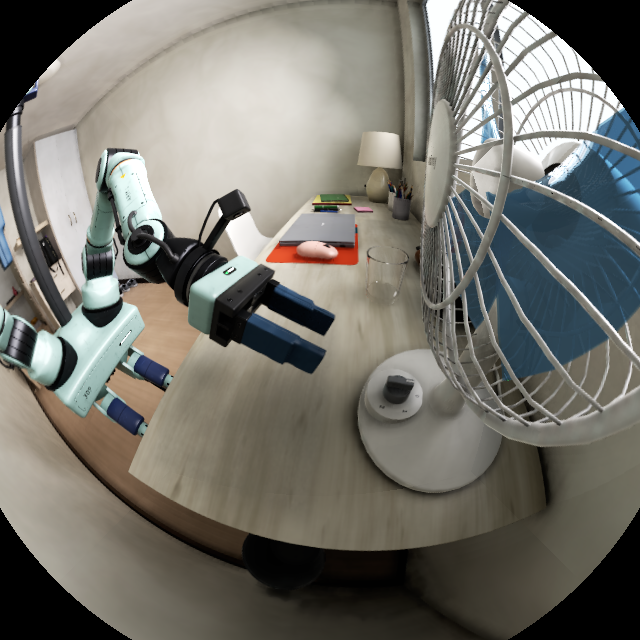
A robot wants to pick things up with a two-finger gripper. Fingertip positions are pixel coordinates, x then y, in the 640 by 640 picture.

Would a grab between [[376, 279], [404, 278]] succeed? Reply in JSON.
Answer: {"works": false, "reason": "finger_hits_object"}

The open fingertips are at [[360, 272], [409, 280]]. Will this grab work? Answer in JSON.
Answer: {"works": true}

